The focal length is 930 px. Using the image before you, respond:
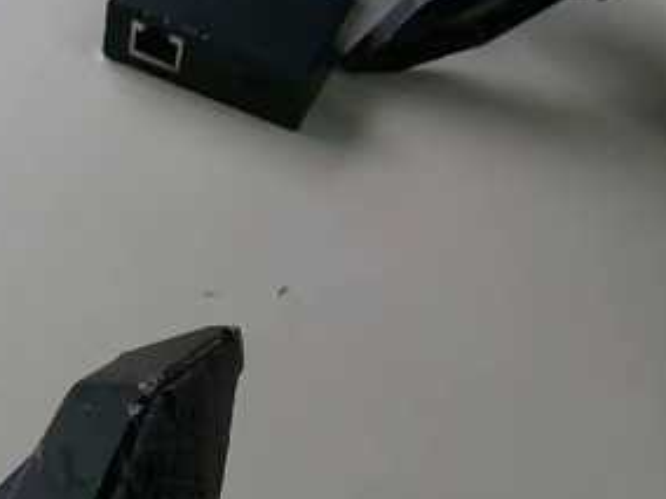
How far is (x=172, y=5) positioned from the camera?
24.9cm

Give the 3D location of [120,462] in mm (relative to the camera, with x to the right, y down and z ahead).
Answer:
(-15, 16, 68)

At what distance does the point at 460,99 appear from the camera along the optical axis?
0.27 metres

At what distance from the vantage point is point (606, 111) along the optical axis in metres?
0.28

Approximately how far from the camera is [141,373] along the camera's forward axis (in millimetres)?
81

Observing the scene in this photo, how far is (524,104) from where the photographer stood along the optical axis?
0.904ft

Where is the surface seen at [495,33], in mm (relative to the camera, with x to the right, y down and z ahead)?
(48, -64, 273)

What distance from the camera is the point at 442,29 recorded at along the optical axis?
0.873ft

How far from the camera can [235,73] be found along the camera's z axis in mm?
245

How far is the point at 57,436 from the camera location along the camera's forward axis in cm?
7.3

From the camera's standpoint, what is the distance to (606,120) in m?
0.28

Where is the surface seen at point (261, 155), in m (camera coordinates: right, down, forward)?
(-0.018, -0.024, 0.239)
